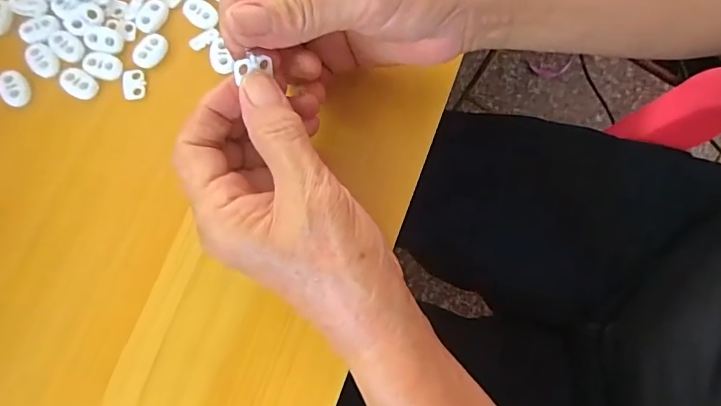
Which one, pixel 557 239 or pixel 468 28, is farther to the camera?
pixel 557 239

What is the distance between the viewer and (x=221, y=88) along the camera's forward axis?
0.207 meters

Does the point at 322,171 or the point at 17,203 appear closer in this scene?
the point at 322,171

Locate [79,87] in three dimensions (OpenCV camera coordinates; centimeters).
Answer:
(-16.2, -6.6, 27.0)

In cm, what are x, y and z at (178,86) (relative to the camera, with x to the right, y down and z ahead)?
(-10.9, -7.0, 28.1)

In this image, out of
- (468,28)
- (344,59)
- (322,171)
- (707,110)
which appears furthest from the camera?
(707,110)

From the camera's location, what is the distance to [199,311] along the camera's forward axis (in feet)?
0.842

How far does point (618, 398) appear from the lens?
33.5 centimetres

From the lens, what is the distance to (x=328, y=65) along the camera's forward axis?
26.6 centimetres

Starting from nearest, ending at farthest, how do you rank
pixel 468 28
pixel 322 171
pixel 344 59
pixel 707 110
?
pixel 322 171
pixel 468 28
pixel 344 59
pixel 707 110

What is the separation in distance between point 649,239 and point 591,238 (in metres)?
0.041

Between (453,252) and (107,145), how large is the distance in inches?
11.25

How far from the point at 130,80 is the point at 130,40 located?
0.090ft

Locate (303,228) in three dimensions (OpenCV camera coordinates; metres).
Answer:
(-0.023, 0.010, 0.189)

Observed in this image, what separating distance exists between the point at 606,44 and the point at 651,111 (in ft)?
0.615

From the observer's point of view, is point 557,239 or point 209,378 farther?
point 557,239

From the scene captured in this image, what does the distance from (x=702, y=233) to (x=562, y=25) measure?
0.695ft

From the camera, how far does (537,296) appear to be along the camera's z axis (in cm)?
39.6

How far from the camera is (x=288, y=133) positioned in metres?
0.196

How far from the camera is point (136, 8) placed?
0.283m

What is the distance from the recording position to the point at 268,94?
205 mm

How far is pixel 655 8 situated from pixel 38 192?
34.9 centimetres

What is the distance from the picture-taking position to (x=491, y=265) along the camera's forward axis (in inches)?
16.23
